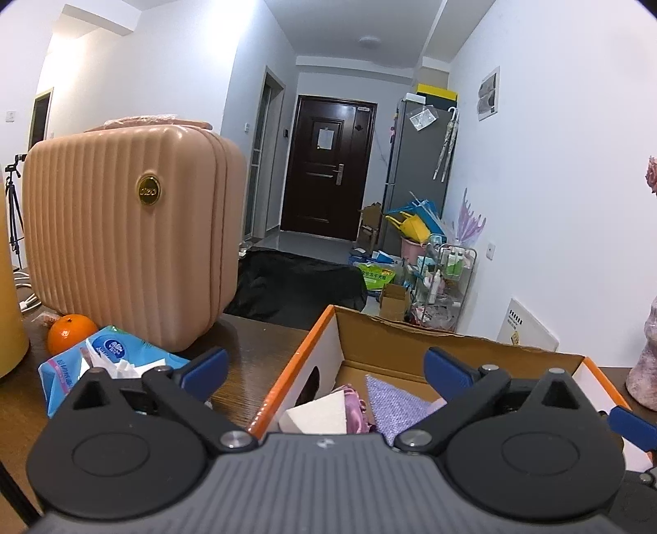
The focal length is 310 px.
Operator: What depth does the camera see point (183, 112) at? (Unit: cm) Number only.
Robot: 219.3
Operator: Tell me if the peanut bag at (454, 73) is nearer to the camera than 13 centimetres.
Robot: Not in the image.
Operator: I want to know how far the pink ribbed case at (127, 229) is from the camera. (Unit: cm) Number only.
Robot: 24.4
Operator: Give me the range from the camera to the lilac cloth. (Unit: cm) Number only.
Robot: 21.9
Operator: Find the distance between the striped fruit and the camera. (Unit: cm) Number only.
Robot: Not in this picture.
Operator: Locate an orange with one point.
Robot: (69, 328)
Operator: what is distance of point (302, 372) to the camera
(Unit: cm) Number only.
Robot: 22.5
